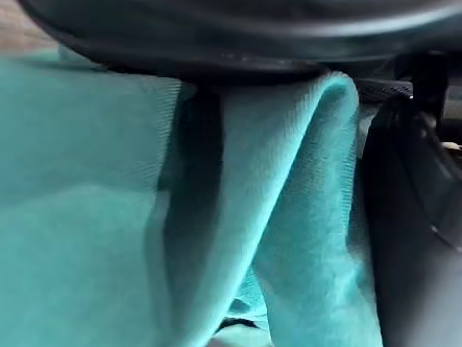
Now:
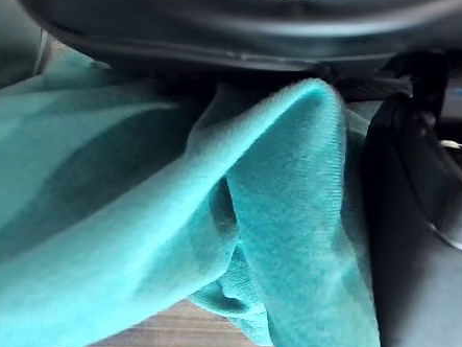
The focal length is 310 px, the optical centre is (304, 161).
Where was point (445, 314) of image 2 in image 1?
moved
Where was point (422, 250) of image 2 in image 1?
on the gripper
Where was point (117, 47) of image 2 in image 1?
on the gripper
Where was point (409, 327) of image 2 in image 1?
moved
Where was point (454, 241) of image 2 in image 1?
moved
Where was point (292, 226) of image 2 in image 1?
moved
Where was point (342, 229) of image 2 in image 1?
moved
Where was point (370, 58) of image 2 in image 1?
on the gripper
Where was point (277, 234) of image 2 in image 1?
moved
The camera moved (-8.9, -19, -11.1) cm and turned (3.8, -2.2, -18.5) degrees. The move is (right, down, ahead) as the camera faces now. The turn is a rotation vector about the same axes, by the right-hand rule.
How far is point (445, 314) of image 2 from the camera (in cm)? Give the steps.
In image 1: it moved, so can't triangulate
Depth: about 5.8 cm
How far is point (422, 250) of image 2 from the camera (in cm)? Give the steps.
In image 1: it moves with the camera, so can't triangulate
Depth: about 5.4 cm
